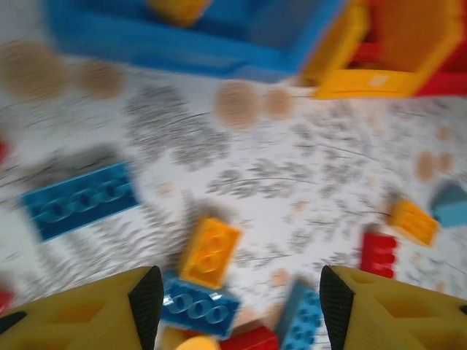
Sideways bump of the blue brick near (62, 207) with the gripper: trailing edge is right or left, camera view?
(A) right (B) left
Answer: A
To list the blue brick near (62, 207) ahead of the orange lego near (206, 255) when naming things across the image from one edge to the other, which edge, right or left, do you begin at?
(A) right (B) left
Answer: B
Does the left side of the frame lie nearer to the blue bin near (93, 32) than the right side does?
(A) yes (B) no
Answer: A
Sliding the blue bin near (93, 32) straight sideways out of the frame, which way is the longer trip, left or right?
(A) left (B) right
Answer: B
